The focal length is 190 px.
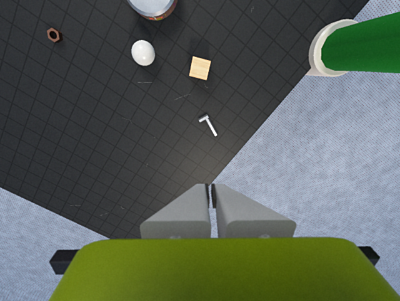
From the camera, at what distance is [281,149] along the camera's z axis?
115.6cm

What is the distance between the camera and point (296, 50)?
35.1cm

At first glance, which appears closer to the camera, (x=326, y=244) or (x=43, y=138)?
(x=326, y=244)

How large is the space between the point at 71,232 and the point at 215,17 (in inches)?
67.27

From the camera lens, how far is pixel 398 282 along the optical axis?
5.394 feet

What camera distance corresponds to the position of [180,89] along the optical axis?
0.379 m

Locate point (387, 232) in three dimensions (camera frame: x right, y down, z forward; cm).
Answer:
(140.1, 61.5, 142.1)

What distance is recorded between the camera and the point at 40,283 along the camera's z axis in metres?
1.664

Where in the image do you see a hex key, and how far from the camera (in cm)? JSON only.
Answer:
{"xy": [209, 124], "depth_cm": 39.8}

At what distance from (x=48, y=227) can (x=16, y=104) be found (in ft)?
4.659

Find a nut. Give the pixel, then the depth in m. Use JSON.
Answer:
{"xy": [52, 37], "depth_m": 0.339}

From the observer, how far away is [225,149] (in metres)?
0.430

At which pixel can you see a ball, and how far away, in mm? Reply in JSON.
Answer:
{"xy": [143, 53], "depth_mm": 319}

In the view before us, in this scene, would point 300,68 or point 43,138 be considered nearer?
point 300,68

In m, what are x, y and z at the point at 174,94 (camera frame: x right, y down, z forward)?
(-0.051, -0.113, 0.383)

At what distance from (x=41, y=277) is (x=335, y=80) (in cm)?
260.5

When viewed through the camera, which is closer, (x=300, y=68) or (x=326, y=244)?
(x=326, y=244)

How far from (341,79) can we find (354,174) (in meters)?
0.623

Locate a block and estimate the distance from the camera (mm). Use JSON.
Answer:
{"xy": [200, 68], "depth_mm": 334}

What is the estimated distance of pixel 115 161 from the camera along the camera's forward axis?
1.452ft

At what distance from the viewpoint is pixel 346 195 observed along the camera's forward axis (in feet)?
4.227
